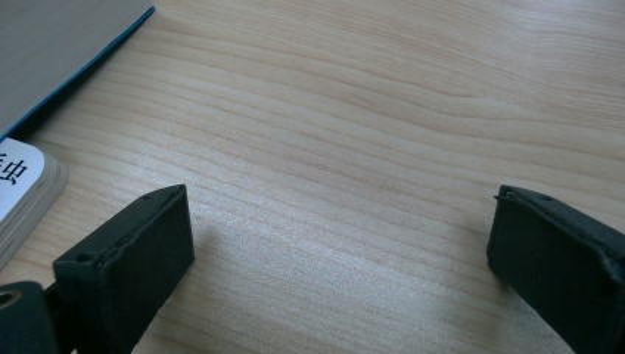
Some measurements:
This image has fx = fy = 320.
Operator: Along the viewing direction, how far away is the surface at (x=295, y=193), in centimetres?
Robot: about 10.6cm
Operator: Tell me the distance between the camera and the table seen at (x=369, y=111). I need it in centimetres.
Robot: about 12.2cm
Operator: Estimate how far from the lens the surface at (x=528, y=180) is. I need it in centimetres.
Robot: about 10.8cm
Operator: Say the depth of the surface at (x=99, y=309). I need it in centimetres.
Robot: about 5.4cm
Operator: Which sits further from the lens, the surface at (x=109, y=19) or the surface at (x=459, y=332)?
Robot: the surface at (x=109, y=19)
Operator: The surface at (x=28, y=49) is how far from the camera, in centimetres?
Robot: about 10.3cm
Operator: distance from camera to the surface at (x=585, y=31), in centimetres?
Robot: about 14.2cm
